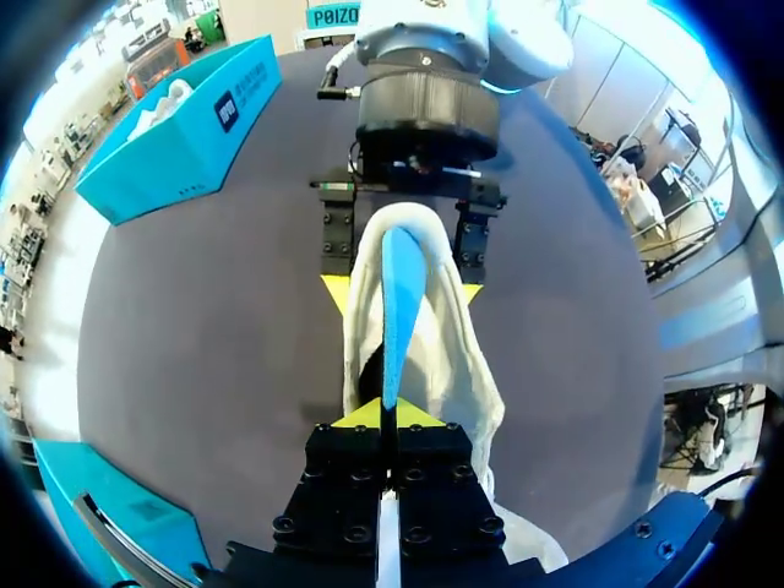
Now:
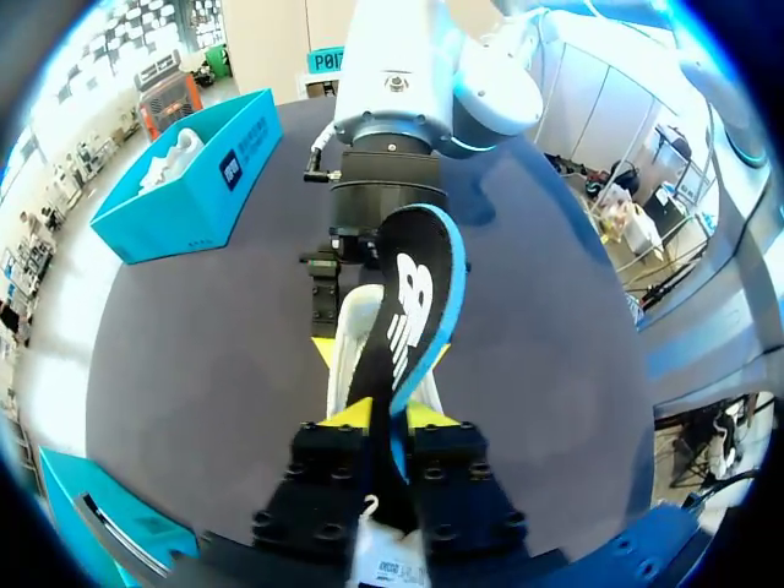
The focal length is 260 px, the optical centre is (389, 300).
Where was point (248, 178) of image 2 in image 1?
[244, 121]
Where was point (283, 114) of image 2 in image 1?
[281, 63]
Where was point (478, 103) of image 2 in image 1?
[510, 41]
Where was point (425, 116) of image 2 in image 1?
[464, 35]
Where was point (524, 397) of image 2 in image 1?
[549, 355]
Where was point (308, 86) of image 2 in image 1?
[306, 41]
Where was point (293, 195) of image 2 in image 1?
[295, 135]
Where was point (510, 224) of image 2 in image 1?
[529, 175]
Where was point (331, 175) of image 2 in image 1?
[350, 92]
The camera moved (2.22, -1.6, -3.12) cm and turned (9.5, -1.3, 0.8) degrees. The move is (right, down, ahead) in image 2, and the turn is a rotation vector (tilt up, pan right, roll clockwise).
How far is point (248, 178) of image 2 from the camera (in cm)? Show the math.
Match in image 1: (244, 121)
Lens distortion: too large to triangulate
Depth ~ 37.4 cm
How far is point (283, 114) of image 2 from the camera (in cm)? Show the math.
Match in image 1: (281, 63)
Lens distortion: too large to triangulate
Depth ~ 58.2 cm
